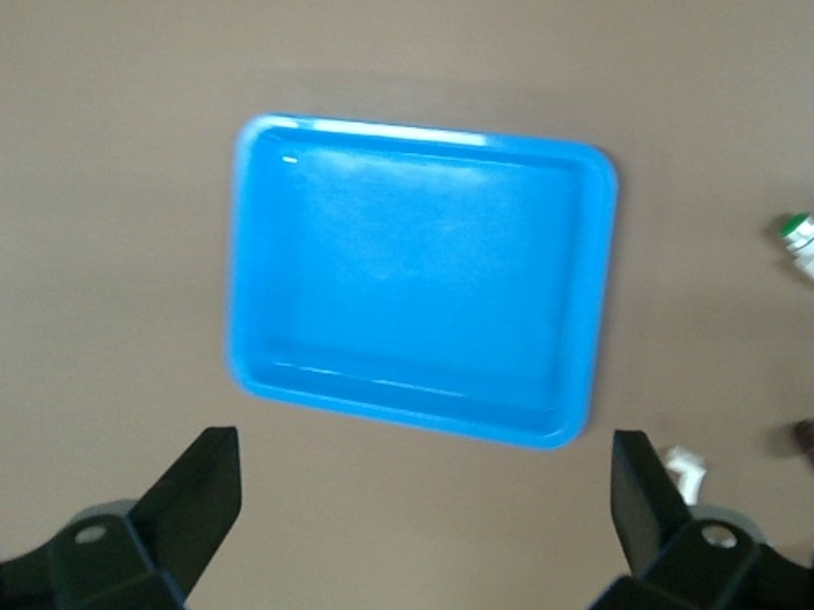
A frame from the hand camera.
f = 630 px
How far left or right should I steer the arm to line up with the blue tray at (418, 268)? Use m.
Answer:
Something like 0.033 metres left.
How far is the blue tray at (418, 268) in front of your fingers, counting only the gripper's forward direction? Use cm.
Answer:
The blue tray at (418, 268): 41.1 centimetres.
